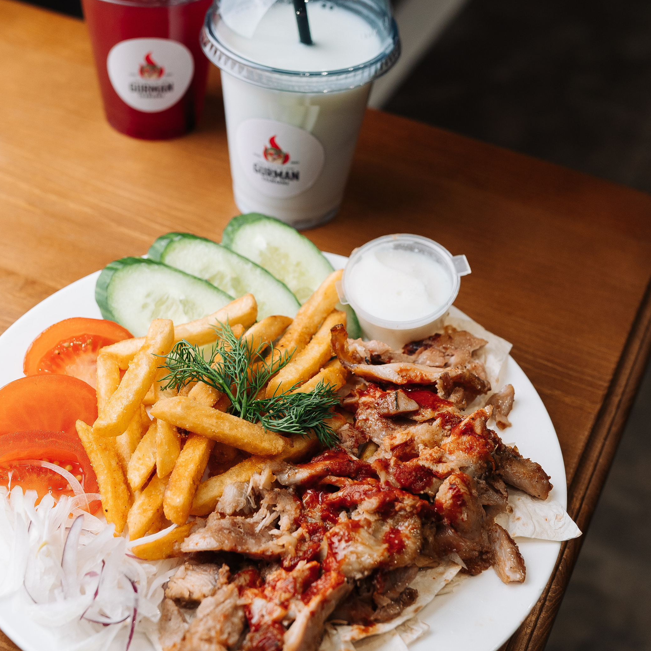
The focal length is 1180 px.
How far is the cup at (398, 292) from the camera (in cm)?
54.5
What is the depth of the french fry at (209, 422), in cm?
47.7
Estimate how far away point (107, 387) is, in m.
0.50
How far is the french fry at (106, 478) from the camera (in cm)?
47.6
